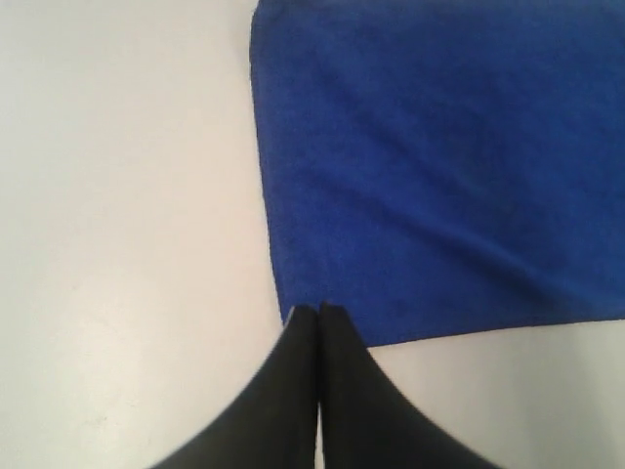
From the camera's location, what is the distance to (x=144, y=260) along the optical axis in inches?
12.92

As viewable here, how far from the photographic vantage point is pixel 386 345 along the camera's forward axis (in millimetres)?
314

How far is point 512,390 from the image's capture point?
30.8 centimetres

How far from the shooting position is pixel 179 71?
386 mm

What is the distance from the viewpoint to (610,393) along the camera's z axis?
0.311 m

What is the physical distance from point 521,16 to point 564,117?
3.48 inches

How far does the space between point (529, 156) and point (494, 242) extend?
0.073 meters

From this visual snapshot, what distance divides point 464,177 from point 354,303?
119 millimetres

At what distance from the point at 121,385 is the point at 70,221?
11.8 cm

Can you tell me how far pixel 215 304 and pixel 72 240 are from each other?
108mm

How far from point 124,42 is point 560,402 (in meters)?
0.411

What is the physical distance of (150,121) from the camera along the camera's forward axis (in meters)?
0.368

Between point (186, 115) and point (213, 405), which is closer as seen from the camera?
point (213, 405)

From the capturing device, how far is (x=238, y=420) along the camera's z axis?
0.071 m

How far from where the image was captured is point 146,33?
1.303 feet

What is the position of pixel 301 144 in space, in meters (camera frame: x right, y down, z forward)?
(-0.007, -0.048, 0.338)

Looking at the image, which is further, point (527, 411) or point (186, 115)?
point (186, 115)

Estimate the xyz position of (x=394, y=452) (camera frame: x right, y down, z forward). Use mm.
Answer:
(11, 30, 62)

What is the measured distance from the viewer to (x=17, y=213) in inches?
13.20

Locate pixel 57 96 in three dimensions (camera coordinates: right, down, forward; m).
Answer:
(-0.194, -0.089, 0.371)

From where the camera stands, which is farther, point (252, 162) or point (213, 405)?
point (252, 162)
